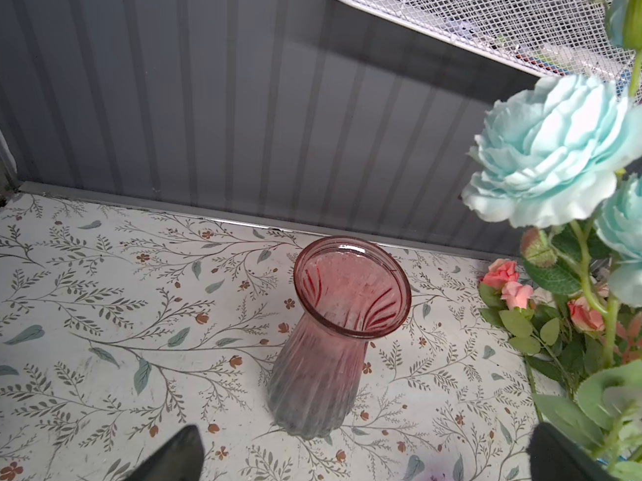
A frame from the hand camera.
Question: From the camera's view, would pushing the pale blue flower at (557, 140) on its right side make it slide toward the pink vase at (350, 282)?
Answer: yes

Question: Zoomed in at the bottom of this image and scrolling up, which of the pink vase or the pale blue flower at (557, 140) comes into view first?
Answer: the pink vase

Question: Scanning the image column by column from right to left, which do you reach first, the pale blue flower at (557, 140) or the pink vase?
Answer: the pale blue flower

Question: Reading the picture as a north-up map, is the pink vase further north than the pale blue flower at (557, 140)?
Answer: no

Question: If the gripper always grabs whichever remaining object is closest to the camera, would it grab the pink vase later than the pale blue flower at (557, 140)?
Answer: yes

